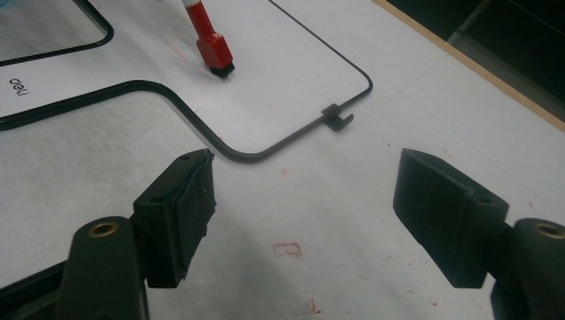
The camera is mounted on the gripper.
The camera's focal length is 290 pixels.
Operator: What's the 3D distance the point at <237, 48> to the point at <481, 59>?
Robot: 1585 mm
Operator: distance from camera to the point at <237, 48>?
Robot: 220 mm
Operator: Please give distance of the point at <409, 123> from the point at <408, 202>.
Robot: 163 mm
